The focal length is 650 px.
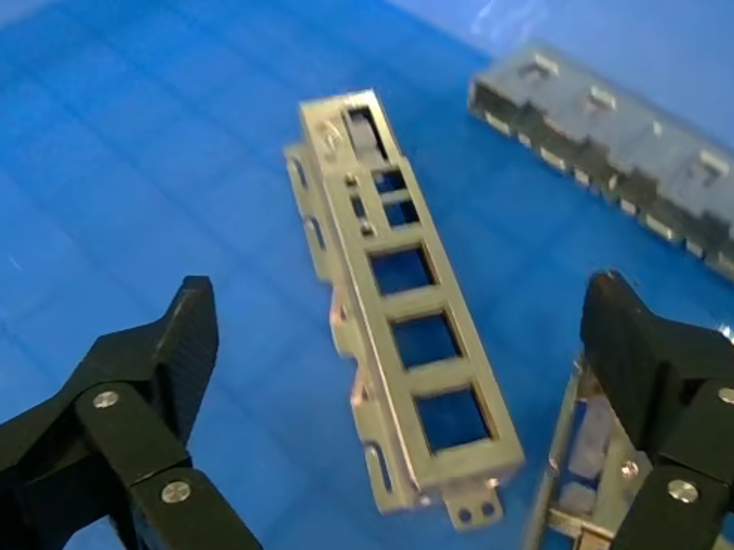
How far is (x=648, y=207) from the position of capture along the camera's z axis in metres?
0.206

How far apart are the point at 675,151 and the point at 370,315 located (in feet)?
0.394

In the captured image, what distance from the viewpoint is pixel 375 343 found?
15.6 cm

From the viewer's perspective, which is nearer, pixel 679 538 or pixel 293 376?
pixel 679 538

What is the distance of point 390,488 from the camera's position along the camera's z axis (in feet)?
0.527

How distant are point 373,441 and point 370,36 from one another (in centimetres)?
16.7

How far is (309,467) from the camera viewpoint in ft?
0.540

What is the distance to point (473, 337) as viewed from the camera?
0.159m

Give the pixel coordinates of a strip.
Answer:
[594, 501]

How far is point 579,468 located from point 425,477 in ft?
0.148

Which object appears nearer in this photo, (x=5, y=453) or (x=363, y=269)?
(x=5, y=453)

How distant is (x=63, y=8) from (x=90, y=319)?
15.5cm

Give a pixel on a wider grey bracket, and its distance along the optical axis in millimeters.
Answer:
(645, 173), 203 millimeters

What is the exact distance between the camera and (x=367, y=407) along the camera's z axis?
0.167 metres

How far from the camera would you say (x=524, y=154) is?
0.741 feet

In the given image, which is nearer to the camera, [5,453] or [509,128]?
[5,453]

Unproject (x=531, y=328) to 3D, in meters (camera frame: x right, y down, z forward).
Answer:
(0.048, 0.015, 0.188)

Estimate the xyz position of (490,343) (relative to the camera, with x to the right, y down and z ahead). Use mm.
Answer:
(35, 19, 185)

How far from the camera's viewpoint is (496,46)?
252 mm
